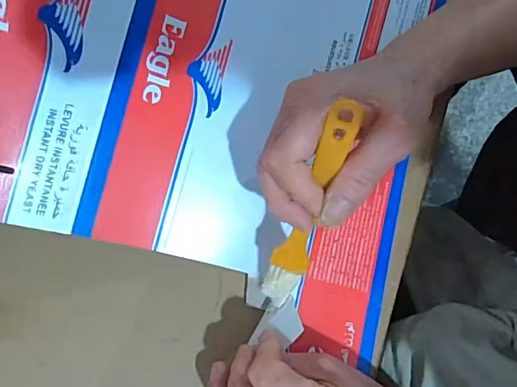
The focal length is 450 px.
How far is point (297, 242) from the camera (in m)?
0.23
